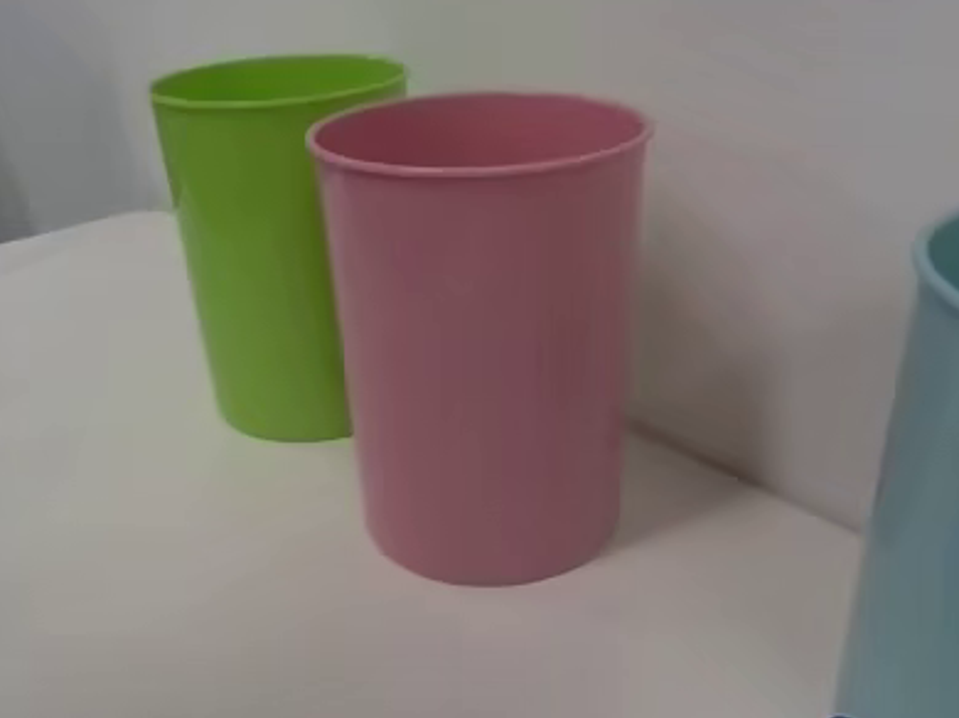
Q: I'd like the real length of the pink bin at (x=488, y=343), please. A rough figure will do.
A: 27 centimeters
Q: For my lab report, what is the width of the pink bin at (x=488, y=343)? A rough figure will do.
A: 14 centimeters
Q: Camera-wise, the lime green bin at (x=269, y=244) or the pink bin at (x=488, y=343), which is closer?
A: The pink bin
